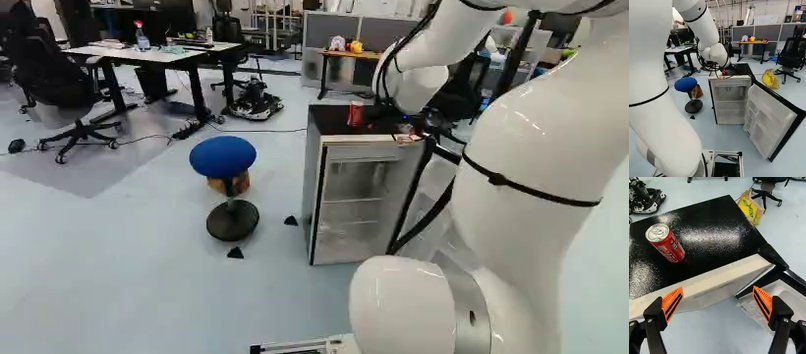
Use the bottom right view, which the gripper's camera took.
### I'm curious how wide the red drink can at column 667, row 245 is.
5.8 centimetres

